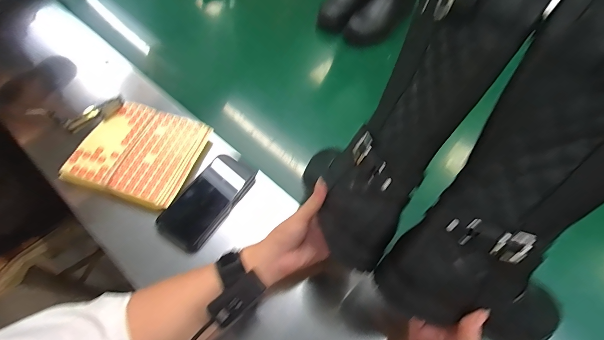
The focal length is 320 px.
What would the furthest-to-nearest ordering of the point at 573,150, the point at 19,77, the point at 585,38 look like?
the point at 19,77 > the point at 573,150 > the point at 585,38

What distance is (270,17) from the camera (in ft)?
5.867

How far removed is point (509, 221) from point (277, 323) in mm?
358

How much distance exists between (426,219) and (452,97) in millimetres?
120

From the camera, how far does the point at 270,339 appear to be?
0.474 metres

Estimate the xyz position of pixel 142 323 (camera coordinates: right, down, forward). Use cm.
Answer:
(-18.2, 17.5, 35.9)

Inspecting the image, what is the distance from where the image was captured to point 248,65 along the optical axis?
6.360 feet

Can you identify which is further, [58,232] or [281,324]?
[58,232]

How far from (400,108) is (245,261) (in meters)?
0.259

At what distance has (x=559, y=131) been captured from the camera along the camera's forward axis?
0.831 ft

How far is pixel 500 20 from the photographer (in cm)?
24.2

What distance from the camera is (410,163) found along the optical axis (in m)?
0.306

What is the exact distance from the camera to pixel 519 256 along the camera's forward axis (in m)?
0.289

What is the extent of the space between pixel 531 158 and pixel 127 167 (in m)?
0.529

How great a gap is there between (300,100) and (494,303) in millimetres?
1929

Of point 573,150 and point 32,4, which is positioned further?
point 32,4

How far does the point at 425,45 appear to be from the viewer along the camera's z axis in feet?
1.048

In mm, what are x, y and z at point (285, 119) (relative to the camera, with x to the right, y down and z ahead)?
(-116, -354, 2201)

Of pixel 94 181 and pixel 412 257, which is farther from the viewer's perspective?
pixel 94 181

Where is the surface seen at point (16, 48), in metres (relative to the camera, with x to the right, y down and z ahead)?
(-0.775, -0.328, 0.854)

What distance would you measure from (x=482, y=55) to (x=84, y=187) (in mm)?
547

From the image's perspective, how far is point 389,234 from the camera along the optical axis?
1.113ft

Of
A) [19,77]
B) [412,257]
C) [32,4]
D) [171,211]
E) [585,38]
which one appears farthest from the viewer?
[32,4]
